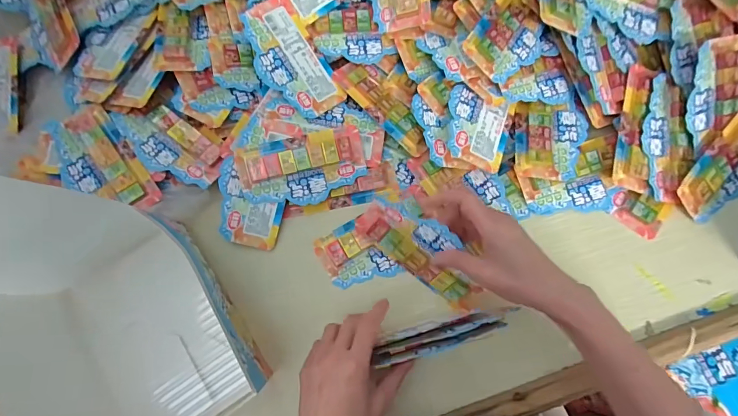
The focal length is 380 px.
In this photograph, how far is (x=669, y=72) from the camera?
18.03 inches

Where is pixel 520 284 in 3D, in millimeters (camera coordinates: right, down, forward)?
(126, 64, 330)

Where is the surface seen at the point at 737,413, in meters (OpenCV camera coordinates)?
(0.451, 0.253, 0.508)

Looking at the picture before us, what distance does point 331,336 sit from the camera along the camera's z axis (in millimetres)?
354

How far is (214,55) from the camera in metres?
0.43

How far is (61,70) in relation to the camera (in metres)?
0.43

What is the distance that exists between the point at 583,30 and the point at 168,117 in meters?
0.48

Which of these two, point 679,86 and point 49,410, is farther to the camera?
point 679,86

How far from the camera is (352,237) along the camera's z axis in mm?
429

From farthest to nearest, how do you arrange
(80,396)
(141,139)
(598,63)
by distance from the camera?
(598,63), (141,139), (80,396)

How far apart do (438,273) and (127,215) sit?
30.3 centimetres

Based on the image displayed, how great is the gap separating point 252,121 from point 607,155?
1.364 feet

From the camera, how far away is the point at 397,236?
0.40m

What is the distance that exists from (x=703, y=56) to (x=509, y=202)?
24.9cm

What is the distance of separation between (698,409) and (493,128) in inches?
11.88

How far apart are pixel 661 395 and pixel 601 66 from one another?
13.74 inches

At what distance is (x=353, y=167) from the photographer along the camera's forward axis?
44.6 centimetres

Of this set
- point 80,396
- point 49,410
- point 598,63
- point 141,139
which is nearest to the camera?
point 49,410

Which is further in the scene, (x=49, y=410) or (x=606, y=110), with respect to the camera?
(x=606, y=110)

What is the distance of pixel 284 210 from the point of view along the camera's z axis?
431 millimetres

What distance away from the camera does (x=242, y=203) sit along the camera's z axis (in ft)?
1.38

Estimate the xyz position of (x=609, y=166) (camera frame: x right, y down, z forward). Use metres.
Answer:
(0.275, -0.048, 0.459)

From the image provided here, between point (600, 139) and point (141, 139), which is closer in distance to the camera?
point (141, 139)
